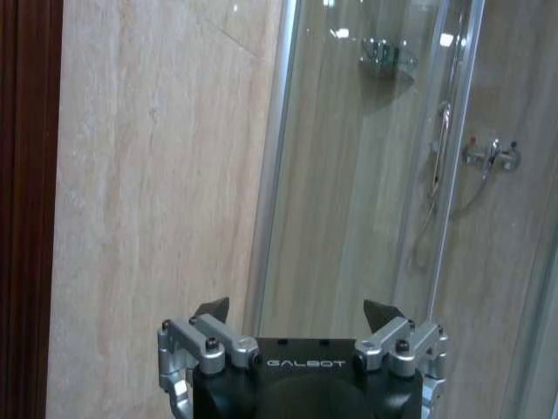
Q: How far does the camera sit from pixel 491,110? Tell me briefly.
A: I'd estimate 121.8 cm.
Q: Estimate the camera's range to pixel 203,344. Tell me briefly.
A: It's about 13.5 cm away.
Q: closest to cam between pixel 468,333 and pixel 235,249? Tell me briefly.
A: The closer one is pixel 235,249.
